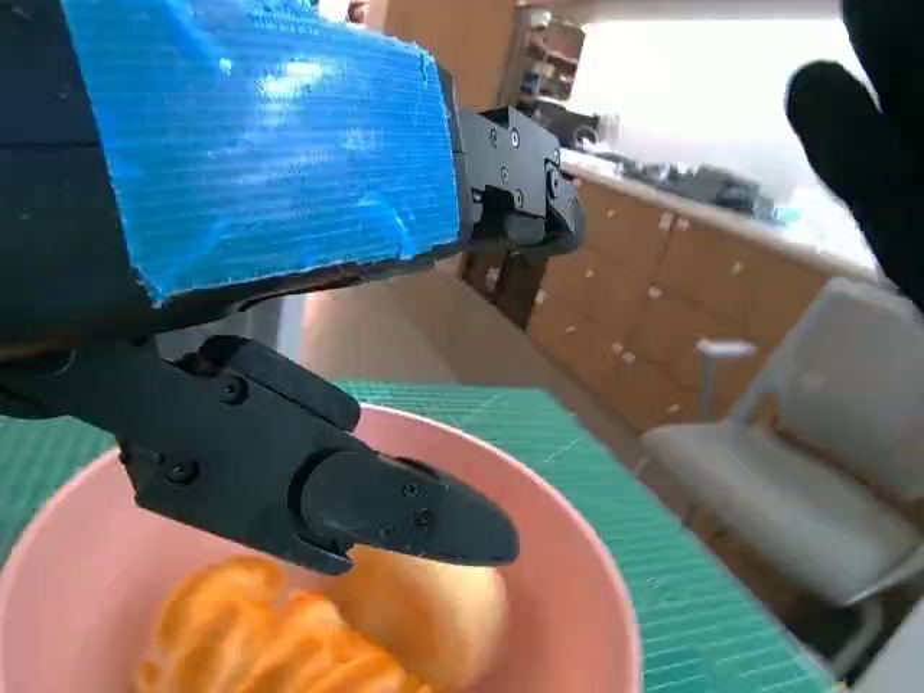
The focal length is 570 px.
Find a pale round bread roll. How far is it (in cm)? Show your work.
Location: (438, 614)
Opposite edges: (338, 607), (501, 635)
Apparent span = √((501 - 338)² + (635 - 607)²) = 165 px
True span ≈ 6.5 cm
Depth = focal length × true span / apparent span = 570 × 6.5 / 165 = 22.5 cm
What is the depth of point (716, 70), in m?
2.21
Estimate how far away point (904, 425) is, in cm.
115.5
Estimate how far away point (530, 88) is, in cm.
321.5
